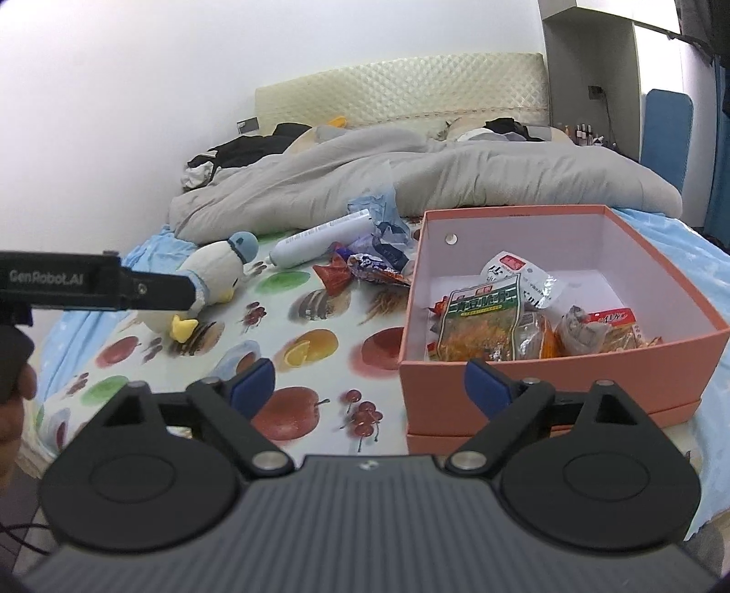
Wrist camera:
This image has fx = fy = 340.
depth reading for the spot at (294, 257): 0.663 metres.
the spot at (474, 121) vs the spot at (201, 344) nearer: The spot at (201, 344).
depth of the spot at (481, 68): 1.594 metres.
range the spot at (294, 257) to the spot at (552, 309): 0.479 metres.
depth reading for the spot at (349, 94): 1.783 metres.
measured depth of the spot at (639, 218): 0.607 metres.
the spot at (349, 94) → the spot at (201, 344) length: 1.774 metres.
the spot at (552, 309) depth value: 0.398 metres.
